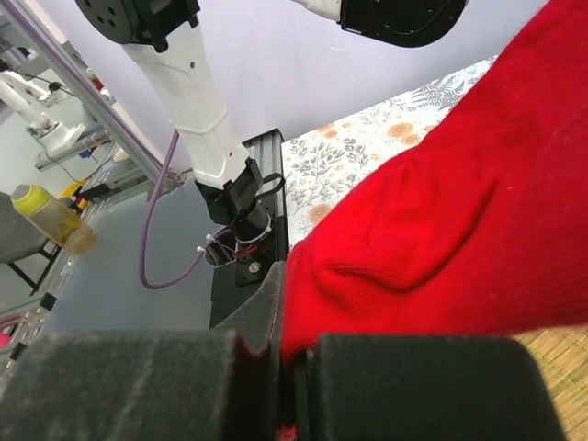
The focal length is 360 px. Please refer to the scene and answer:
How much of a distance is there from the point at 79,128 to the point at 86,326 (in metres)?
0.947

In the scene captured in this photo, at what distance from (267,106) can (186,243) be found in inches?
13.30

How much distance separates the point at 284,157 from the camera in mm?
727

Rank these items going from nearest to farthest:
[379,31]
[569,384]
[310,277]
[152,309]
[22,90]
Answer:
[310,277], [379,31], [569,384], [152,309], [22,90]

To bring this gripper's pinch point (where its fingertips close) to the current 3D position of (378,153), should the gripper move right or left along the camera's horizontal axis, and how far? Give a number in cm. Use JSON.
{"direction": "right", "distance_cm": 14.4}

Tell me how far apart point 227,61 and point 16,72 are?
1.639 ft

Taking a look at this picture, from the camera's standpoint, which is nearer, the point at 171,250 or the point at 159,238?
the point at 171,250

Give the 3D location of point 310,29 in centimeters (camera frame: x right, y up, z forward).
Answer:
(2.9, 36.3, 66.8)

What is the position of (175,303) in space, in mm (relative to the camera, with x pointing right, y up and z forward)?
(-186, -124, 566)

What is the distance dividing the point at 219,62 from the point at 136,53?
15.51 inches

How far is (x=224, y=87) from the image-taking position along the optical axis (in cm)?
74.1

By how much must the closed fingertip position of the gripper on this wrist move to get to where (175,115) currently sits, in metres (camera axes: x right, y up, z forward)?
(-0.134, 0.143, 0.257)

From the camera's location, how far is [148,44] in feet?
1.069

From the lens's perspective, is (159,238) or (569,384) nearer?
(569,384)

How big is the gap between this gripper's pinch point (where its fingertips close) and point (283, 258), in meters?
0.389

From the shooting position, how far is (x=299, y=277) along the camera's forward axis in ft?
0.400

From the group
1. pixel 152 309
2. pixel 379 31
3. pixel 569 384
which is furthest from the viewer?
pixel 152 309

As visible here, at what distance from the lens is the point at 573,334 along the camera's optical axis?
11.78 inches

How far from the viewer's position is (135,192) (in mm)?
912

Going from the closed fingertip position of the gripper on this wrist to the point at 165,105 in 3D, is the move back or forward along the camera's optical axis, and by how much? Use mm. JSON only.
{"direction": "forward", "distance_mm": 253}

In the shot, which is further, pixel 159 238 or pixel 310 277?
pixel 159 238

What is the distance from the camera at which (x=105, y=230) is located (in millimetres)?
839

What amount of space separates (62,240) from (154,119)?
1.129 feet

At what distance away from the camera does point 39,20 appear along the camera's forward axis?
0.619 metres

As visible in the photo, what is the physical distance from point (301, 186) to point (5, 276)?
2.180 metres

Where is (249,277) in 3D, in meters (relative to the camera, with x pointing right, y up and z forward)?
(-0.066, -0.077, 0.534)

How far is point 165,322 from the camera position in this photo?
0.547 m
